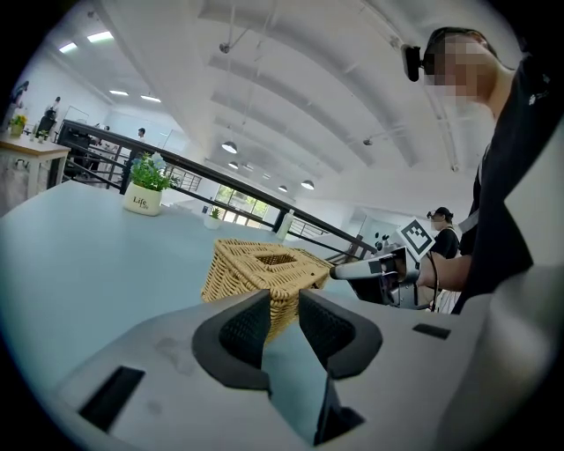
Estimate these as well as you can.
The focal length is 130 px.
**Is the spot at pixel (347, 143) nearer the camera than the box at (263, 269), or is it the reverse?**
The box at (263, 269).

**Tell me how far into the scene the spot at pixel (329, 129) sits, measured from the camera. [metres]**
3.281 m.

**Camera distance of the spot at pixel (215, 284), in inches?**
6.2 in.

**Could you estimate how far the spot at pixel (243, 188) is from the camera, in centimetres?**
101.2 cm.

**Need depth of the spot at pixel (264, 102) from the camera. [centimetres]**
299.3 cm.

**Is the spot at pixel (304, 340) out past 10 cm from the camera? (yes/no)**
Yes.

